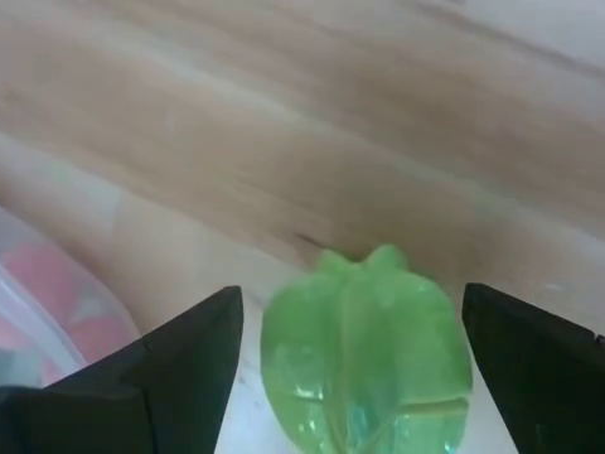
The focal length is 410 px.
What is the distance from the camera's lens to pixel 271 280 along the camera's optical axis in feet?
0.422

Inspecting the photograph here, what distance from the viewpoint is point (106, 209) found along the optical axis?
0.443ft

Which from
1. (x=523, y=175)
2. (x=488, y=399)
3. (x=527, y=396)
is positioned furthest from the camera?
(x=488, y=399)

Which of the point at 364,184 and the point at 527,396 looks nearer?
the point at 527,396

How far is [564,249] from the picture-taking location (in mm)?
103

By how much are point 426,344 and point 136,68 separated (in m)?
0.104

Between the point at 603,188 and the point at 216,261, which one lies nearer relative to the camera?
the point at 603,188

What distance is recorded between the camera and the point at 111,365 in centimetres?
6.5

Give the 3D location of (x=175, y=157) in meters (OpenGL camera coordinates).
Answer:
(-0.037, 0.021, -0.122)

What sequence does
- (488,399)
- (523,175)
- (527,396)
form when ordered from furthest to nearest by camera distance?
(488,399)
(523,175)
(527,396)

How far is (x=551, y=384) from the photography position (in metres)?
0.070

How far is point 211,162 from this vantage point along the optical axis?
119mm

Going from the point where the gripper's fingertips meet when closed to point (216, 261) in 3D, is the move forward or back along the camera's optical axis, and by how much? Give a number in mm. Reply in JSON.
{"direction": "forward", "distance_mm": 23}

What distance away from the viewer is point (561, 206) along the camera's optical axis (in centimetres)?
9.9

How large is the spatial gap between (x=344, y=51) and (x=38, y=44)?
0.089 meters

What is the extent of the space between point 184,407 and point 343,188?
0.218 feet

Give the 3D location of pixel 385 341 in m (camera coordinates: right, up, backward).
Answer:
(0.017, -0.024, -0.086)

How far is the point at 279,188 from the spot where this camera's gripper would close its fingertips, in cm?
3.7

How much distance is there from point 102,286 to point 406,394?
0.369ft

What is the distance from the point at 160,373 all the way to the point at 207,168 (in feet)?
0.228

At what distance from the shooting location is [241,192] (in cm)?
12.0

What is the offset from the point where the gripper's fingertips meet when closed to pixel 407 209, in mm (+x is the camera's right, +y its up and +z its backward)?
(14, 24, -1)

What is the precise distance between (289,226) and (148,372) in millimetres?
65

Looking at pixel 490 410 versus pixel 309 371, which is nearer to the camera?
pixel 309 371

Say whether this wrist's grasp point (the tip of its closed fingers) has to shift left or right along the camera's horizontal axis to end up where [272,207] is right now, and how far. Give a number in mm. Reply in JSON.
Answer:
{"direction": "left", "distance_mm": 23}

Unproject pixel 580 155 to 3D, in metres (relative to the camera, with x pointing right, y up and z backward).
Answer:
(0.066, 0.017, -0.094)

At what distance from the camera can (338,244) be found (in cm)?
11.8
